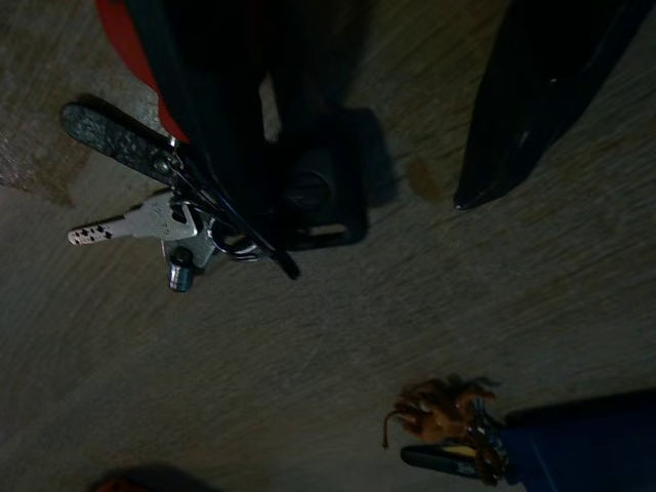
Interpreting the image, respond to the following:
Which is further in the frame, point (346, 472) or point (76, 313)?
point (346, 472)

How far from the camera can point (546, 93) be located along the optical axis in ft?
0.229

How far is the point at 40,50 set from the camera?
0.366 feet

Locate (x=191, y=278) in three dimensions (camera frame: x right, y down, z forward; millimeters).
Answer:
(-50, 9, 146)

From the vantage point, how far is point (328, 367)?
17.4 cm

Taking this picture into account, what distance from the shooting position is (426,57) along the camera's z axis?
0.326 ft

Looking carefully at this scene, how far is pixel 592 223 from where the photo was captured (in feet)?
0.391

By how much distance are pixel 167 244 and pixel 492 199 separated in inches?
4.14

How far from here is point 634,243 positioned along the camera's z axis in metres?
0.121

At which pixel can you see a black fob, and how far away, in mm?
(115, 140), 117 mm

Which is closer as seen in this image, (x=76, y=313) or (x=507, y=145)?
(x=507, y=145)

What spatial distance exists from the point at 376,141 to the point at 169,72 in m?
0.064

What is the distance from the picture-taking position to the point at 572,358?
150 mm

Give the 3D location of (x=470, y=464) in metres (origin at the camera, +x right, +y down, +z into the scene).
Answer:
(0.064, 0.096, 0.182)

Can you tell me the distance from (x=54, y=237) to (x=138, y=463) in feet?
0.571

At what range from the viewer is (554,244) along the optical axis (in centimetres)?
12.5

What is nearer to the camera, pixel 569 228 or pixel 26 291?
pixel 569 228

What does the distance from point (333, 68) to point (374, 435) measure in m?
0.168
